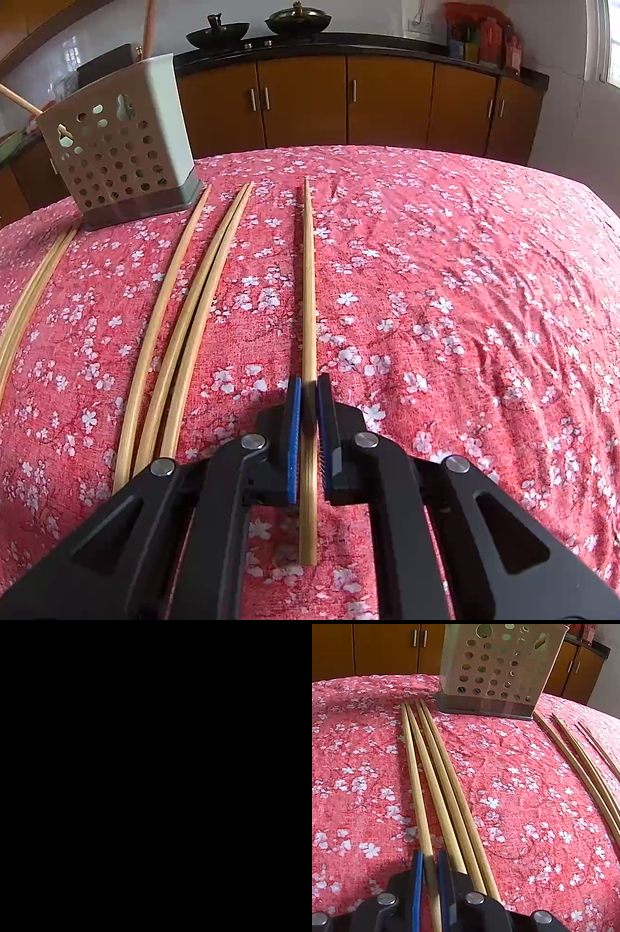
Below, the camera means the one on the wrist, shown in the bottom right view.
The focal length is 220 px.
Seen from the camera, which is farther off, the perforated beige utensil holder near (502, 665) or point (428, 810)?
Answer:
the perforated beige utensil holder near (502, 665)
I'd like the distance from the camera to point (578, 687). Use inches. No need to be exact.
Answer:
roughly 62 inches
Find the distance between point (563, 669) and the camera. Use inches. No need to be exact.
Answer:
roughly 56 inches
Let me know the depth of point (410, 744). Use inches. No need to be exact.
Answer:
roughly 7 inches
Depth to point (460, 903), please. Use inches. No need to be exact.
Answer:
roughly 3 inches
